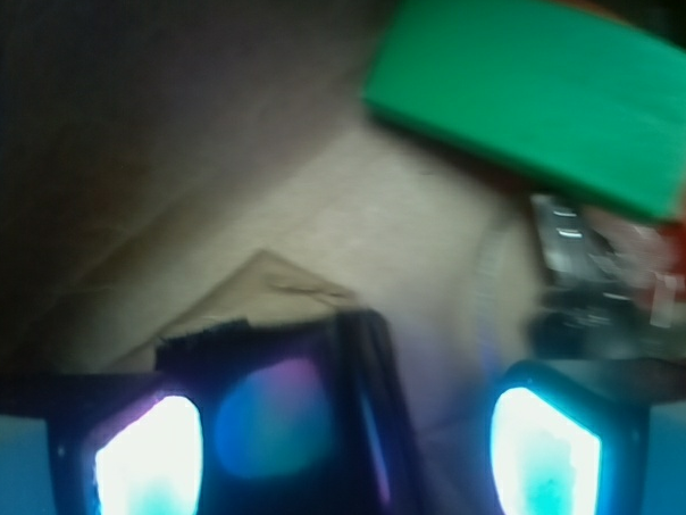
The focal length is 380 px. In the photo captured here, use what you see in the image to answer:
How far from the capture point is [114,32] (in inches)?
2.28

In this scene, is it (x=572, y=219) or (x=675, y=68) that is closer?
(x=675, y=68)

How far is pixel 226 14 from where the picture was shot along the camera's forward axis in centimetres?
6.7

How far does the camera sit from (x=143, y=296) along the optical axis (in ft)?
0.275

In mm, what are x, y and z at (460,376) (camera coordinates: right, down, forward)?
(27, 28, 86)

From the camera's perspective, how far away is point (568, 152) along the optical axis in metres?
0.064

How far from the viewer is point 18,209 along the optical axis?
0.061 m

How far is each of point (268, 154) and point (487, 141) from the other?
4.7 cm

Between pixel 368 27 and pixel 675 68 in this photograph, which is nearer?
pixel 675 68

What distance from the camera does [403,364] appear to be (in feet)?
0.284

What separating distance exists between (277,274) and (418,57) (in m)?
0.055

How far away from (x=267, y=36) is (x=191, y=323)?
0.210 ft

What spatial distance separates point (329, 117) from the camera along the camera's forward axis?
0.293 feet

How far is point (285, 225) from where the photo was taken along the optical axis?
0.089 metres

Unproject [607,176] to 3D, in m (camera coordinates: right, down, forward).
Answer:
(0.045, -0.014, 0.062)

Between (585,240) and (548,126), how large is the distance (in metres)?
0.032

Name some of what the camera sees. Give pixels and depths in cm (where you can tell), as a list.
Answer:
- green block (543, 91): 6.6 cm
- black box (285, 431)

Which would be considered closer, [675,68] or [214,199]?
[675,68]
